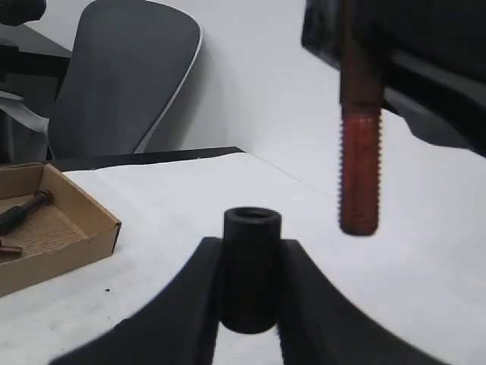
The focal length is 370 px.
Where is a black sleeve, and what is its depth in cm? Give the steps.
Position in the image: (252, 274)
Opposite edges: (250, 207), (250, 334)
Apparent size = 334 - 207 = 127 px
True size ≈ 3.6 cm
Distance = focal length · true size / apparent size = 370 · 3.6 / 127 = 10.5 cm
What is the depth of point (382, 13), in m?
0.069
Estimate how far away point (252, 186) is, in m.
0.694
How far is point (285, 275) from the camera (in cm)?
9.7
